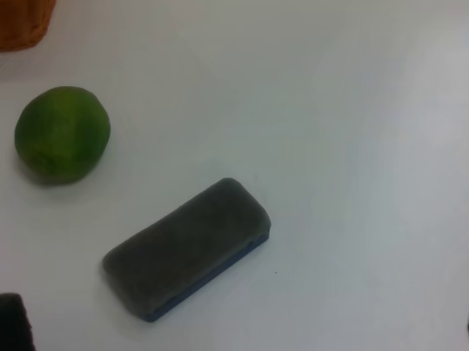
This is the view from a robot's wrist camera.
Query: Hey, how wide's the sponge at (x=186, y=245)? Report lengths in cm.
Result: 4.7
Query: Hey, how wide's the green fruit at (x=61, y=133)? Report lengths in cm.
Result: 5.7
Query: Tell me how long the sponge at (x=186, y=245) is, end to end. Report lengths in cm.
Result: 9.7
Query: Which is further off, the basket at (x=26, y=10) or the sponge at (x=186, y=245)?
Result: basket
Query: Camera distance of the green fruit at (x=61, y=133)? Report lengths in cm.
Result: 31.0
